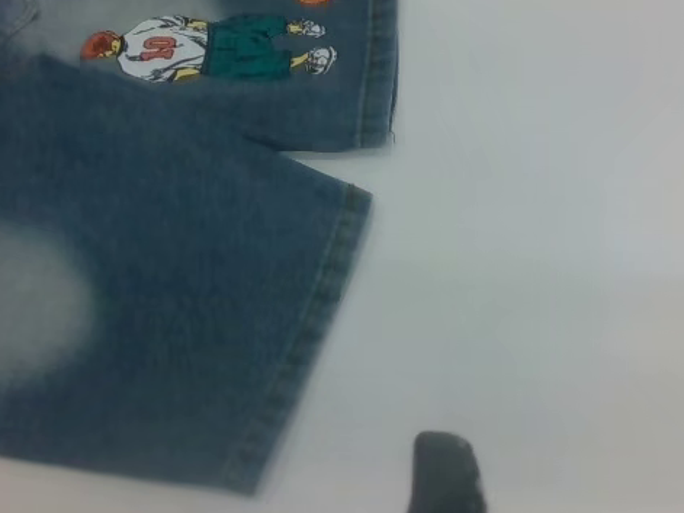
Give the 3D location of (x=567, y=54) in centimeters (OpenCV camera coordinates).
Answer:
(13.7, -12.3, 54.5)

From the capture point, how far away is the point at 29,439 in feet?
1.423

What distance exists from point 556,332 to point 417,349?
7.0cm

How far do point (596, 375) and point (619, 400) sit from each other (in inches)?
0.62

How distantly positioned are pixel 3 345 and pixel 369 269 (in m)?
0.196

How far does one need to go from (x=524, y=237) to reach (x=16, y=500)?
0.942ft

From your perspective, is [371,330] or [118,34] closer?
[371,330]

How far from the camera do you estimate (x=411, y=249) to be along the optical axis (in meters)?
0.477

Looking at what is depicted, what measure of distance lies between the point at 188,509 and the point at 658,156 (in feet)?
1.032

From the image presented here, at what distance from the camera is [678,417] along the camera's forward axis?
41.7cm

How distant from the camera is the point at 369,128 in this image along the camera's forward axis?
521 millimetres

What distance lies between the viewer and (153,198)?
510 millimetres

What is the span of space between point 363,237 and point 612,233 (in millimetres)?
132

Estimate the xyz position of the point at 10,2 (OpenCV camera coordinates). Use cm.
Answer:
(-22.6, -17.4, 60.4)

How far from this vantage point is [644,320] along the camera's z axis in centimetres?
44.5

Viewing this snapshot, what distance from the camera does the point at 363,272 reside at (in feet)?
1.547

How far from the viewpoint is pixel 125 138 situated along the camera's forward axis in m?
0.534

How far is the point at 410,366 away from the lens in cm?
44.0

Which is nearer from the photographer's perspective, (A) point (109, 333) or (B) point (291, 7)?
(A) point (109, 333)

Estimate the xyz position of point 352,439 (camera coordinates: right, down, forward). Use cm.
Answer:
(0.5, 8.7, 42.2)
